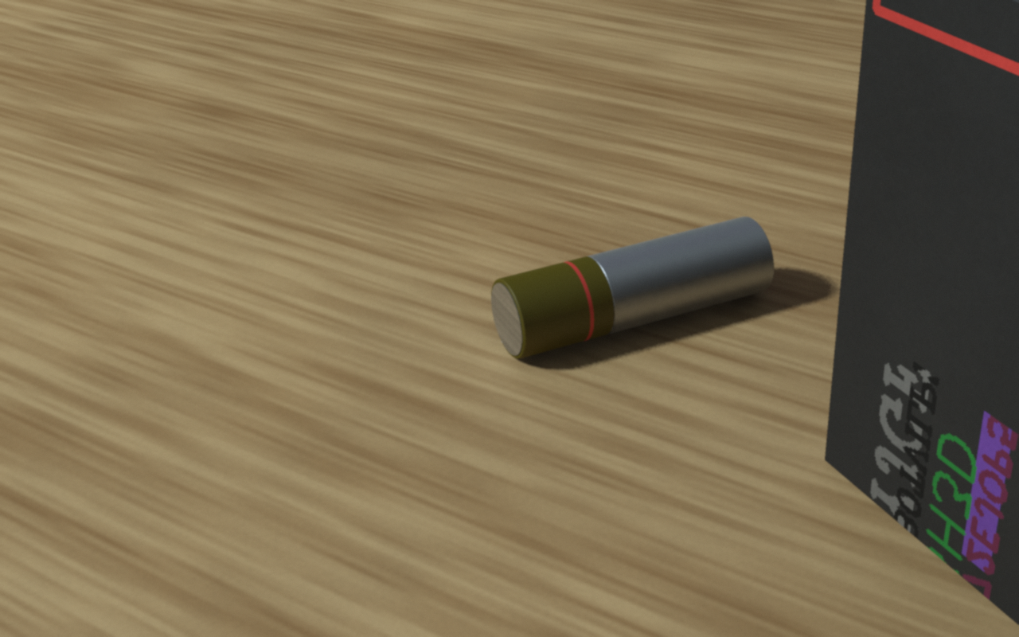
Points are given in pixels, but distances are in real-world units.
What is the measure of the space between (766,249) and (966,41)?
0.091 meters

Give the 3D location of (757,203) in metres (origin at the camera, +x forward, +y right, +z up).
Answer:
(0.293, 0.052, 0.024)

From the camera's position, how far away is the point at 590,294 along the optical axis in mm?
240

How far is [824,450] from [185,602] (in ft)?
0.322

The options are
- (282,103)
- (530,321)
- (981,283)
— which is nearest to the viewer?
(981,283)

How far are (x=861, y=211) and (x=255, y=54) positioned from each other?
0.234 m

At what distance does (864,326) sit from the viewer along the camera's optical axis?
0.196 metres

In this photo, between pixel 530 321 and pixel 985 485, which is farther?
pixel 530 321

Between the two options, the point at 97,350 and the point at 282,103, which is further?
the point at 282,103

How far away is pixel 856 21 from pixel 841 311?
0.686 feet

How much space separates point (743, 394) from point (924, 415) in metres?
0.047

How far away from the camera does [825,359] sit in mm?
240

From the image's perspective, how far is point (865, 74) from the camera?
0.182m

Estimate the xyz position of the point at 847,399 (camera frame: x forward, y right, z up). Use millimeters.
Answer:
(204, 49, -12)

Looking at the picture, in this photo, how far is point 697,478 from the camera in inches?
8.38

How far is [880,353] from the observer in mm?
194

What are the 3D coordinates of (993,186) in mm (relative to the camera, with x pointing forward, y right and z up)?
(165, 57, 16)

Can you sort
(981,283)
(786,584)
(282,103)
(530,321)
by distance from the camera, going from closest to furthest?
(981,283)
(786,584)
(530,321)
(282,103)

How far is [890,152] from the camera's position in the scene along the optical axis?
18.1 centimetres

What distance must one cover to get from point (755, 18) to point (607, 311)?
0.591 feet

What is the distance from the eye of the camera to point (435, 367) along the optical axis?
0.243 meters

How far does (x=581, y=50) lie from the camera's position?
1.234 ft

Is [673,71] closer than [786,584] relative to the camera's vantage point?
No
